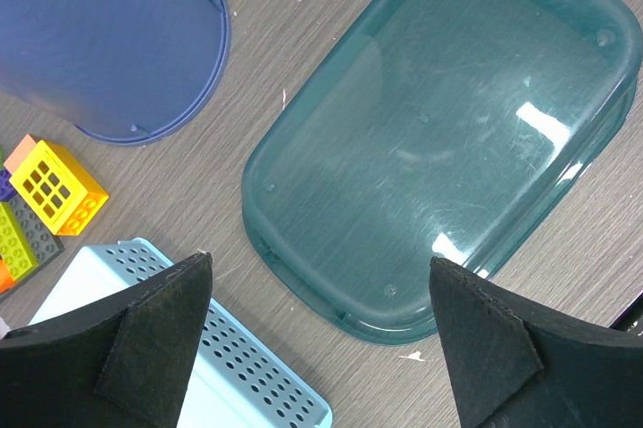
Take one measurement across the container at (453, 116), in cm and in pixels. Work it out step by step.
Physical size ≈ 23.8 cm
Edges: (336, 44), (541, 219)
Size in the image = √((541 − 336)² + (219 − 44)²) = 270 px
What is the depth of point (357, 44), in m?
0.30
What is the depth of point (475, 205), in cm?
27.5
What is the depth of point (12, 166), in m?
0.46
